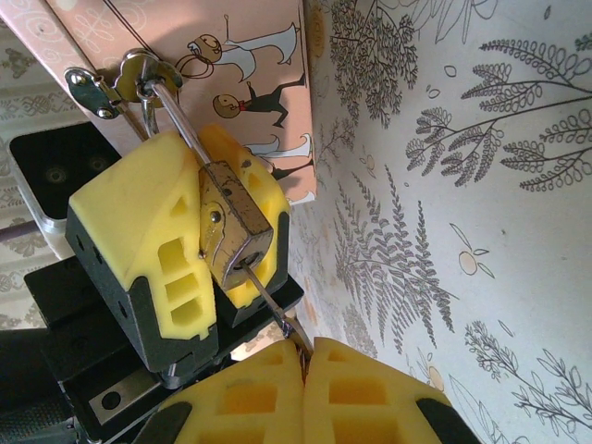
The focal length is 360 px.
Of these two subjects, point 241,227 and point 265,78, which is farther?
point 265,78

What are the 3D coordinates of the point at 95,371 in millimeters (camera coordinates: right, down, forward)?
(-74, 55, 131)

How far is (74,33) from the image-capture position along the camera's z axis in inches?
4.26

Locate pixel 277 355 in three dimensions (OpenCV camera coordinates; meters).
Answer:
(-0.005, 0.030, 0.082)

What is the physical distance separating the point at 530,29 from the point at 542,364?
0.080 metres

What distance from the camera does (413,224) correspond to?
0.471 feet

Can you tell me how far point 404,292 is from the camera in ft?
0.545

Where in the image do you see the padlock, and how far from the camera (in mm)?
[235, 231], 92 mm

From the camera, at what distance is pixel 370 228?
0.627 ft

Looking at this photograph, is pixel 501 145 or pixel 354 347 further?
pixel 354 347

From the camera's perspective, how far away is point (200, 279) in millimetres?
110

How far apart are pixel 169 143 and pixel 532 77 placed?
3.44 inches

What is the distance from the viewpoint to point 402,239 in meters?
0.156

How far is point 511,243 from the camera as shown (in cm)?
9.4

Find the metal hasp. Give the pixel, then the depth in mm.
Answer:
[120, 79], 119 mm

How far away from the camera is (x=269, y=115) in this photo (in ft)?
0.507

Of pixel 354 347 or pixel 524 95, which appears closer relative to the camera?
pixel 524 95

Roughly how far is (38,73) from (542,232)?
0.759 metres

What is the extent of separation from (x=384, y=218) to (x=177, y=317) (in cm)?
10.3
